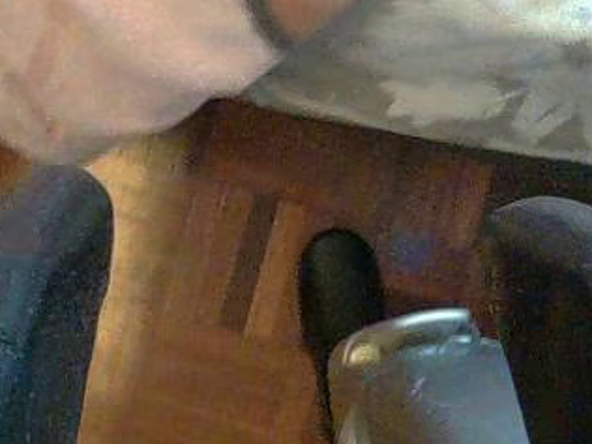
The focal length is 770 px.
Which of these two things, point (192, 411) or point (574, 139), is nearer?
point (574, 139)

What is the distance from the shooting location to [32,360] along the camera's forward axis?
0.065m

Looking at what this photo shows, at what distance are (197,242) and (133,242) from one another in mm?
56

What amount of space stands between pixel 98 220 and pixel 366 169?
1.911 feet

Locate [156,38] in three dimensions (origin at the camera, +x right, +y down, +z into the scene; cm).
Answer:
(-4.6, -6.0, 24.7)

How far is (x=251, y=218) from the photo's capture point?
2.199ft

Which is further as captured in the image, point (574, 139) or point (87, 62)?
point (574, 139)

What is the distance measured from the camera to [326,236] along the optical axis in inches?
26.05

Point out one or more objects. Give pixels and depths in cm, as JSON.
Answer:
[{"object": "wooden floor", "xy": [203, 443], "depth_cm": 68.5}]

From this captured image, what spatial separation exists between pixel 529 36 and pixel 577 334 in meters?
0.204

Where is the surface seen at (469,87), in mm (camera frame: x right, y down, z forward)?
(71, -56, 318)

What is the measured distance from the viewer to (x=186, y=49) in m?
0.250

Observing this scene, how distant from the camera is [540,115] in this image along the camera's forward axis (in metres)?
0.338

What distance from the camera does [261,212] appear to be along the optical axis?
0.670 m

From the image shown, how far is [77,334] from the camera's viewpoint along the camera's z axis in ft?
0.268

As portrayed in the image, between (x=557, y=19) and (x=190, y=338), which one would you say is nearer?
(x=557, y=19)

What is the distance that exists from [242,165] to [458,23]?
41.5cm

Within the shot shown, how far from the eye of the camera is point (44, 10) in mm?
245
